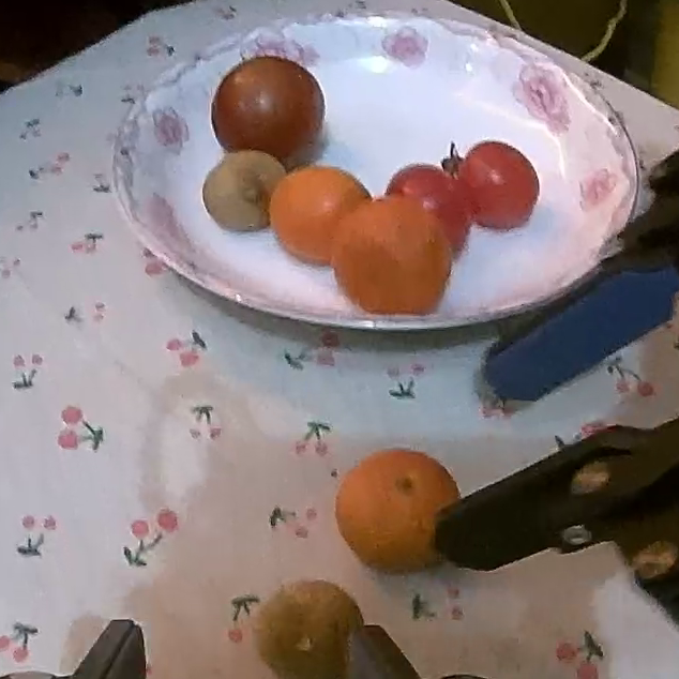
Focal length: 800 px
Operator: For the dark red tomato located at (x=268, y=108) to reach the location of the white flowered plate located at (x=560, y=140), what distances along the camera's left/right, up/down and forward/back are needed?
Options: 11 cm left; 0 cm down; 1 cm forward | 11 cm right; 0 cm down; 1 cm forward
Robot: 11 cm right; 0 cm down; 1 cm forward
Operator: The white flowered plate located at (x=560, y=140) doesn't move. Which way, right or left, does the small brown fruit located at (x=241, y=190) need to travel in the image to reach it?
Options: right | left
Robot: right
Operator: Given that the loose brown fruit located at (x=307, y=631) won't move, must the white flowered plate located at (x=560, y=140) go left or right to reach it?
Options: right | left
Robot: left
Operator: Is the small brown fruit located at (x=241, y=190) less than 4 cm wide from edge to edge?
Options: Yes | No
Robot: Yes
